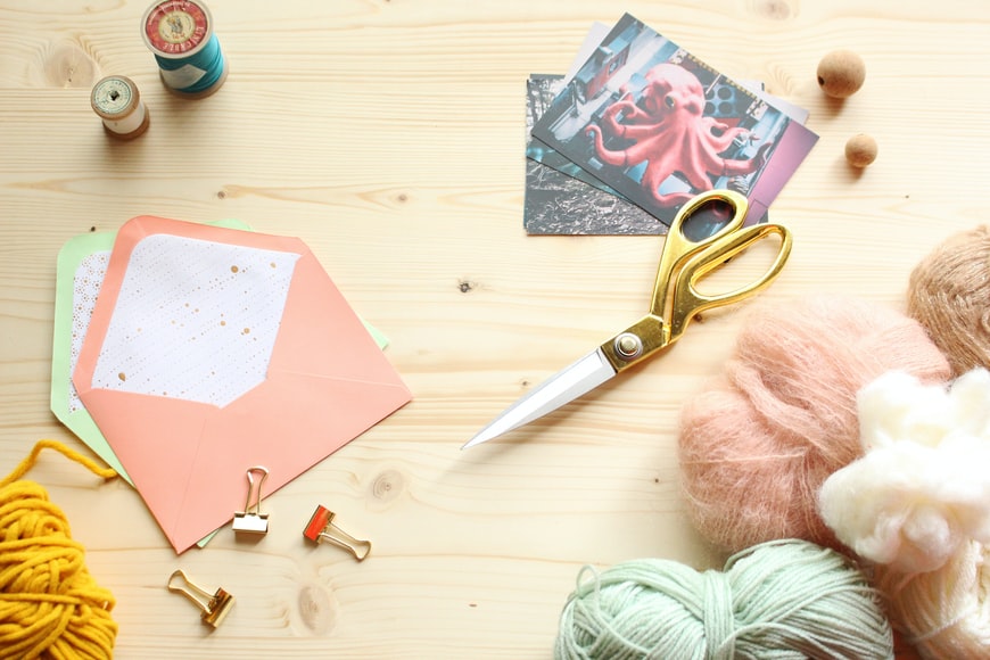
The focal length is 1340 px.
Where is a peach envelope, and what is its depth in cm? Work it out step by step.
Pixel: (223, 366)
Opposite edges: (102, 287), (344, 444)
Size in pixels = √((344 − 102)² + (444 − 287)²) = 288 px
Actual size ≈ 18.4 cm
Depth = focal length × actual size ÷ size in pixels = 1340 × 18.4 ÷ 288 = 85.6 cm
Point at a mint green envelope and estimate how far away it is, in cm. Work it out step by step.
Pixel: (74, 327)
Opposite edges: (72, 431), (113, 233)
Size in pixels = √((113 − 72)² + (431 − 233)²) = 202 px
Actual size ≈ 13.0 cm
Depth = focal length × actual size ÷ size in pixels = 1340 × 13.0 ÷ 202 = 86.2 cm
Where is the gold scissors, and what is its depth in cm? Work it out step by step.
Pixel: (662, 306)
Opposite edges: (462, 447), (778, 224)
Size in pixels = √((778 − 462)² + (447 − 224)²) = 387 px
Actual size ≈ 24.2 cm
Depth = focal length × actual size ÷ size in pixels = 1340 × 24.2 ÷ 387 = 83.8 cm
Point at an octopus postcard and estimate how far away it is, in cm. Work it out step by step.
Pixel: (669, 125)
Opposite edges: (560, 93), (799, 164)
Size in pixels = √((799 − 560)² + (164 − 93)²) = 249 px
Actual size ≈ 16.6 cm
Depth = focal length × actual size ÷ size in pixels = 1340 × 16.6 ÷ 249 = 89.3 cm
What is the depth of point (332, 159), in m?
0.891
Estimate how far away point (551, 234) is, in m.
0.871
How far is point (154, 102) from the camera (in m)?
0.905
